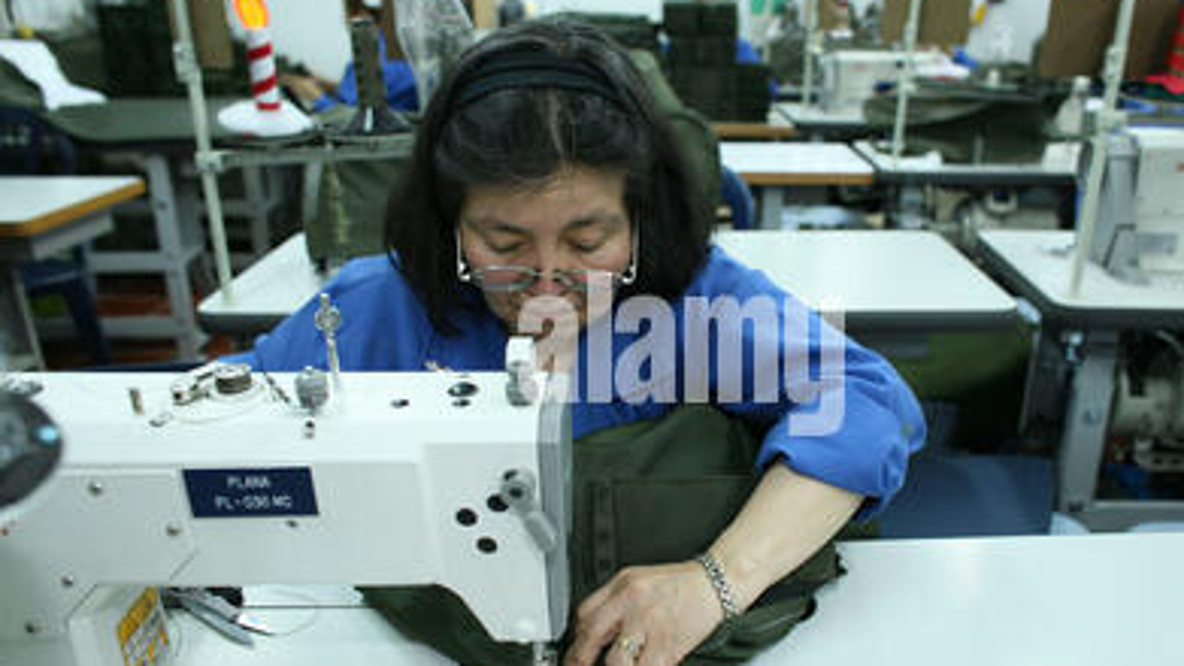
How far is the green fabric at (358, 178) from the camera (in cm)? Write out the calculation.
Edge pixels: (354, 109), (311, 263)
Physical size ≈ 35.6 cm
Apparent size = √((354 - 311)² + (263 - 109)²) = 160 px
Focal length ≈ 870 px
Depth = focal length × physical size / apparent size = 870 × 35.6 / 160 = 193.6 cm
